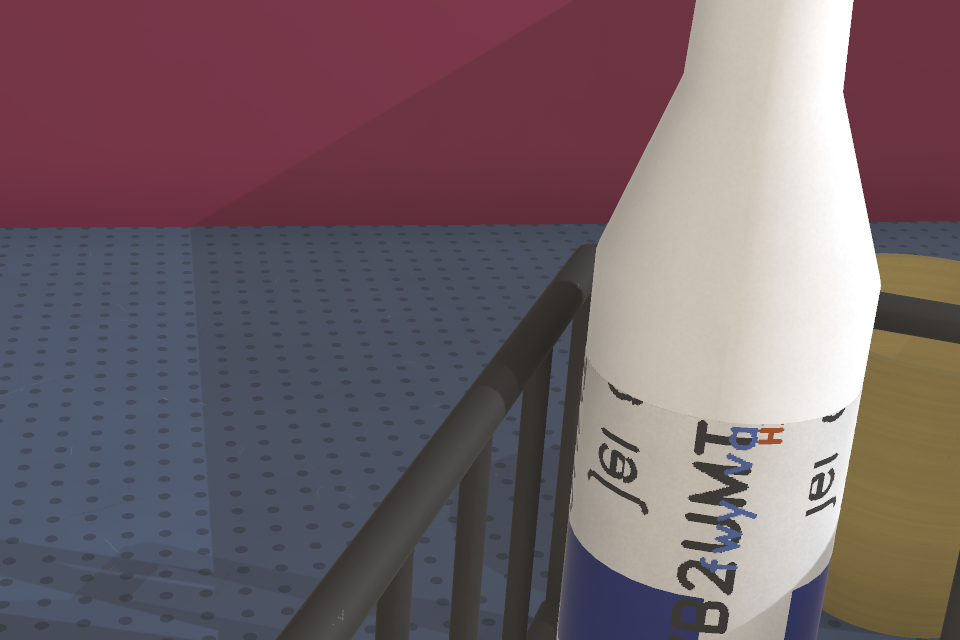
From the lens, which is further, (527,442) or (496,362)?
(527,442)

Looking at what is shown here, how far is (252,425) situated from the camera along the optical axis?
1.749 ft

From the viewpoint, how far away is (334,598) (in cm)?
23.3

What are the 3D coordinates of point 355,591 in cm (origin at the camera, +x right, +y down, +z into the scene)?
(-1.9, 4.2, 23.7)

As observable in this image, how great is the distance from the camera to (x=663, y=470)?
1.022 feet

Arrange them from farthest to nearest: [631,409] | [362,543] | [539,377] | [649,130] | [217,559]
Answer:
[649,130] → [217,559] → [539,377] → [631,409] → [362,543]

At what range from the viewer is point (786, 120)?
292 mm

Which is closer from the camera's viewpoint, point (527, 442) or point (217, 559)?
point (527, 442)

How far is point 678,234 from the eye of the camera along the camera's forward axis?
0.298 m

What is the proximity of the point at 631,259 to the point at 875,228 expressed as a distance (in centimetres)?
49.8

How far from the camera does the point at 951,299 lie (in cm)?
47.2

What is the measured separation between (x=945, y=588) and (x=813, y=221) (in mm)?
178

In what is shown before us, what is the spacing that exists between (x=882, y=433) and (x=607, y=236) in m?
0.132

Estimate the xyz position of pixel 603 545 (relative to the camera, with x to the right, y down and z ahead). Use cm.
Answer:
(2.7, 4.9, 32.8)

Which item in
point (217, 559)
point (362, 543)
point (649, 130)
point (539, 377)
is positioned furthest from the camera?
point (649, 130)

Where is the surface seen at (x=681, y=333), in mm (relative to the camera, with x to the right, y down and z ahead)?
(40, 3, 299)

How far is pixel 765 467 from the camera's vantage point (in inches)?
12.11

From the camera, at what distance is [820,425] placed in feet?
1.012

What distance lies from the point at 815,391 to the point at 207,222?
0.456 metres

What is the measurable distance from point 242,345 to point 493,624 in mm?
204

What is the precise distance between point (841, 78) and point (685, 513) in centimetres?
9.3

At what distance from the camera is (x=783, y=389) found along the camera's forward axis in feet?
0.987

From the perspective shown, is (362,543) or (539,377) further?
(539,377)
